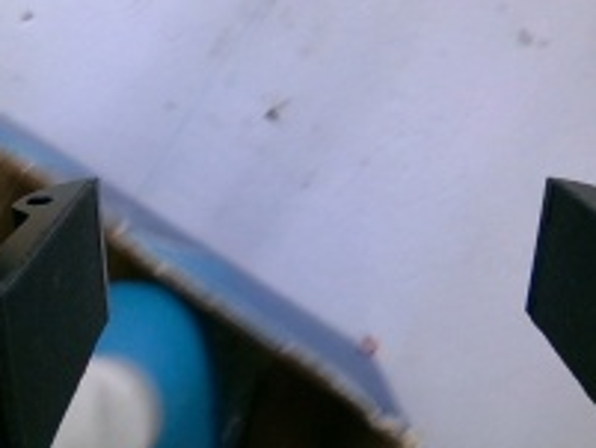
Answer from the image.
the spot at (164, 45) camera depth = 14.2 inches
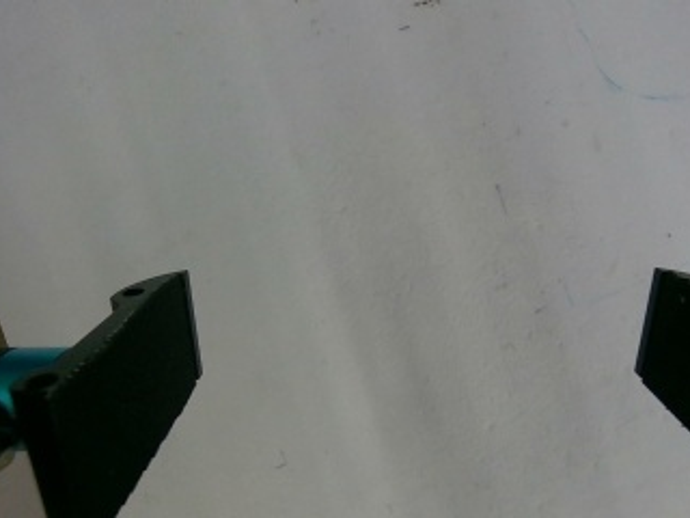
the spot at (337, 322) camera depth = 8.5 inches
